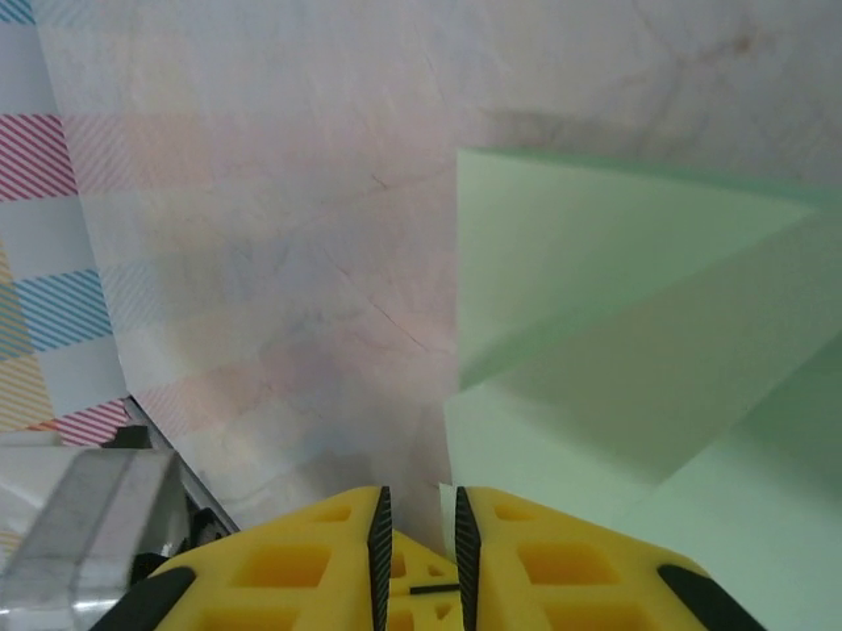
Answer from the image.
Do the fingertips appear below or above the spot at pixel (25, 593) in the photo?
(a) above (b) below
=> (a)
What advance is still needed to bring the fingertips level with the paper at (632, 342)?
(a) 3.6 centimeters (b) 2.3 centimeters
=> (b)
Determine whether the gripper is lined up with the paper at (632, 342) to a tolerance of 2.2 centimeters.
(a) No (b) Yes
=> (a)
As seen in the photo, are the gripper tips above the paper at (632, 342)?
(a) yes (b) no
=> (b)
